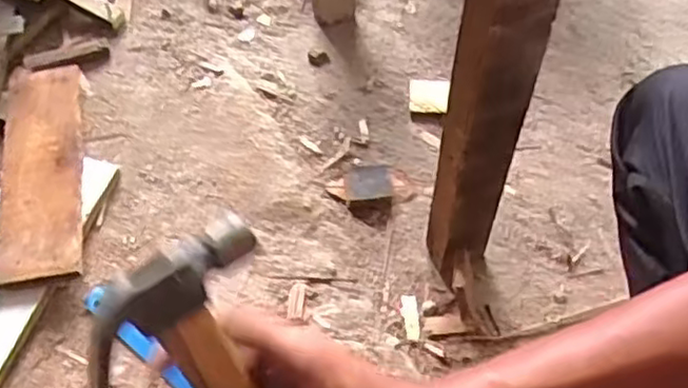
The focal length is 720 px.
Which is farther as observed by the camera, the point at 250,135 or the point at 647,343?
the point at 250,135

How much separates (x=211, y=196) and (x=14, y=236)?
0.219 metres

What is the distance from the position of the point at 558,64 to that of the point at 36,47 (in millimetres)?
742

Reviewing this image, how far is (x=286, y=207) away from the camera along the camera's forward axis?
2.850ft

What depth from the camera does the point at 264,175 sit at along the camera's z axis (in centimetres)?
89.0

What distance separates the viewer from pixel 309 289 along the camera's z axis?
0.802 meters

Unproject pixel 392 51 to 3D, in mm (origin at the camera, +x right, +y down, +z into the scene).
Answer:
(71, -209, 1044)

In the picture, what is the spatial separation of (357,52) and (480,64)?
51.5cm

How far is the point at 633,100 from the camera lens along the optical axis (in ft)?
2.094

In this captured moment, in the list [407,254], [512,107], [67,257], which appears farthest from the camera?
[407,254]

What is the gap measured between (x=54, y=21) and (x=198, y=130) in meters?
0.273

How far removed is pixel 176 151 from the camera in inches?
35.78

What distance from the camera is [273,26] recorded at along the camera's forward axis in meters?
1.072

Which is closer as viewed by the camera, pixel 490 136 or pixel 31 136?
pixel 490 136

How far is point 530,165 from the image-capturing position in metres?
0.931

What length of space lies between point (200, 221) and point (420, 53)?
0.413 metres

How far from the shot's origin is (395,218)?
2.934 feet

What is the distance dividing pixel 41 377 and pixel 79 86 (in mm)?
386

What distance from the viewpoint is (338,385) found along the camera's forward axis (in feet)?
1.161

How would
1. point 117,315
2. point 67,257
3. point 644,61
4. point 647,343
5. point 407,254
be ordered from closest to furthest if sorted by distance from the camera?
point 117,315, point 647,343, point 67,257, point 407,254, point 644,61

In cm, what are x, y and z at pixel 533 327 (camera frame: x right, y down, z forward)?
(21.5, 15.1, 80.5)

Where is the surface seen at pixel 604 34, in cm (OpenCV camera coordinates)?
(39.4, -24.1, 106.7)

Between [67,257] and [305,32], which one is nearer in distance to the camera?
[67,257]
